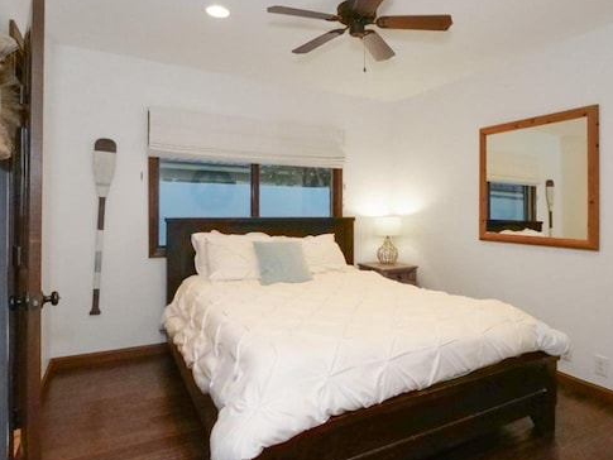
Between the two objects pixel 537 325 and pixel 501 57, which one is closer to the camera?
pixel 537 325

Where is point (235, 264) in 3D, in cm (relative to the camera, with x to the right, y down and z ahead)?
(-53, 26, 315)

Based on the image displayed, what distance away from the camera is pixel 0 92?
5.22 feet

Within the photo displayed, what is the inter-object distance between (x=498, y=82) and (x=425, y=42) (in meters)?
0.86

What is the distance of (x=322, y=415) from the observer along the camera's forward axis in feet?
5.03

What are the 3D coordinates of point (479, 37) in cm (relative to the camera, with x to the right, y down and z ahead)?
(126, -140, 272)

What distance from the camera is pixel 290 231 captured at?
12.5ft

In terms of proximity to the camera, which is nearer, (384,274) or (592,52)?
(592,52)

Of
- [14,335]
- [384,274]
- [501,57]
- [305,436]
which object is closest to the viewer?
[305,436]

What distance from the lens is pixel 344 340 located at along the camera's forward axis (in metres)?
1.72

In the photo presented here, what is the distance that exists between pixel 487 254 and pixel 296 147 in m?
2.06

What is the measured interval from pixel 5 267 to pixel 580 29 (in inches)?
142

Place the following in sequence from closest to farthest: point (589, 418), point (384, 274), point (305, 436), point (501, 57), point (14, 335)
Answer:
point (305, 436) < point (14, 335) < point (589, 418) < point (501, 57) < point (384, 274)

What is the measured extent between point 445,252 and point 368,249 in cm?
91

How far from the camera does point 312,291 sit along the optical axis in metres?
2.74

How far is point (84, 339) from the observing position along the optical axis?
3.35 m

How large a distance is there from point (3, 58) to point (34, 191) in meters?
0.56

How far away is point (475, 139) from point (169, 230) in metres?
2.79

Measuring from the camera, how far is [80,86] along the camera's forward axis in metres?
3.24

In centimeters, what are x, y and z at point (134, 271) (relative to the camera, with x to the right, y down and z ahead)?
(-141, 33, 347)

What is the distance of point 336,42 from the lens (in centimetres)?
290

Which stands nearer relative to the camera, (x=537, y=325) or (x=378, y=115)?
(x=537, y=325)

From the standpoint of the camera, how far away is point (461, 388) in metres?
1.87
